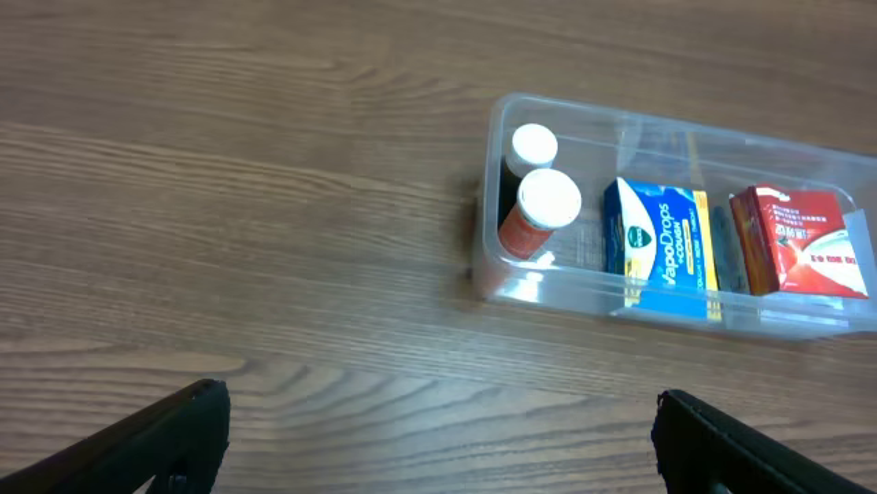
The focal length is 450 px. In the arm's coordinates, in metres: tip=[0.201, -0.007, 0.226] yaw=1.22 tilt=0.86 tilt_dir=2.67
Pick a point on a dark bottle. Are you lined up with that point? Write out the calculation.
Dark bottle: at (530, 153)
Where the gripper would land if lowered vertically: (386, 424)
Offset right in the picture ≈ 0.074 m
Offset up in the picture ≈ 0.155 m
Picture right, in the arm's axes = (cos(yaw), sin(yaw)) = (cos(1.22), sin(1.22)) = (0.344, 0.939)
Picture up, in the arm's axes = (-sin(yaw), cos(yaw)) = (-0.939, 0.344)
Move = offset right × picture right + offset up × picture up = 0.074 × (0.344, 0.939) + 0.155 × (-0.939, 0.344) = (-0.120, 0.123) m
Target = tip + move = (0.201, -0.007) + (-0.120, 0.123) = (0.081, 0.116) m
Distance to move = √((-0.120)² + 0.123²) = 0.172 m
Lined up (within 0.02 m)? 0.172 ≥ 0.02, so no
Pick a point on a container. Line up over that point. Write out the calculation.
Container: at (617, 143)
Where the gripper would land if lowered vertically: (386, 424)
Offset right in the picture ≈ 0.161 m
Offset up in the picture ≈ 0.202 m
Picture right, in the arm's axes = (cos(yaw), sin(yaw)) = (cos(1.22), sin(1.22)) = (0.344, 0.939)
Picture up, in the arm's axes = (-sin(yaw), cos(yaw)) = (-0.939, 0.344)
Move = offset right × picture right + offset up × picture up = 0.161 × (0.344, 0.939) + 0.202 × (-0.939, 0.344) = (-0.134, 0.221) m
Target = tip + move = (0.201, -0.007) + (-0.134, 0.221) = (0.067, 0.214) m
Distance to move = √((-0.134)² + 0.221²) = 0.258 m
Lined up already (within 0.02 m)? 0.258 ≥ 0.02, so no
